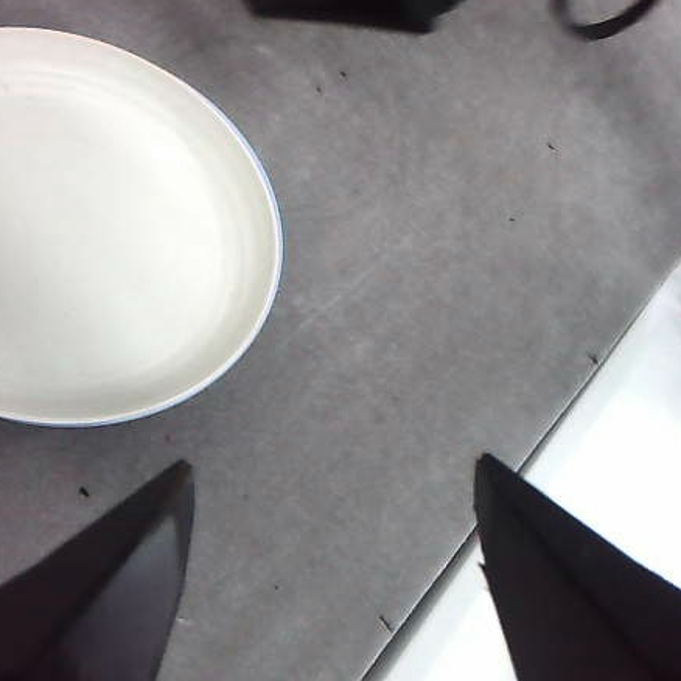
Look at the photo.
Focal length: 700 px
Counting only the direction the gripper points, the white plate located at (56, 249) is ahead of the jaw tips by 22.1 cm.
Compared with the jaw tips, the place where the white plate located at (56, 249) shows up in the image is higher.
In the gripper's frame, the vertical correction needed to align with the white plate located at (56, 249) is 2.1 cm down.
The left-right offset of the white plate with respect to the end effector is 13.4 cm left.
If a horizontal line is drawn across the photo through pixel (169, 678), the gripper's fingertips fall above it.
